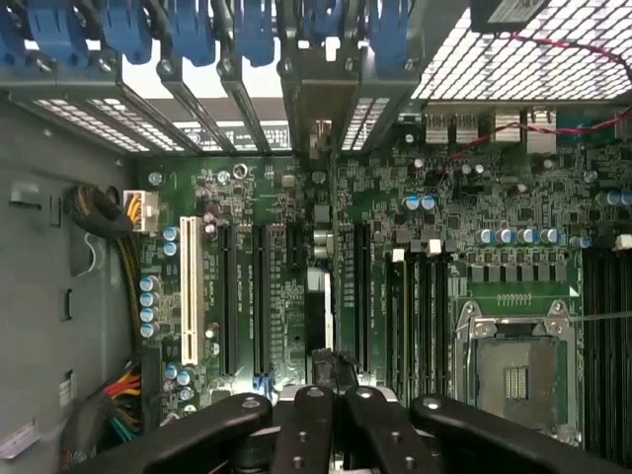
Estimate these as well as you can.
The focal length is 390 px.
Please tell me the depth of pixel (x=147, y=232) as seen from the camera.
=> approximately 234mm
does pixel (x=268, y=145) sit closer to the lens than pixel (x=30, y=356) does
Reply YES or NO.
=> NO
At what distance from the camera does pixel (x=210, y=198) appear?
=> approximately 238mm
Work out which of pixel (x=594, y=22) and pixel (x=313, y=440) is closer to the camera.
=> pixel (x=313, y=440)
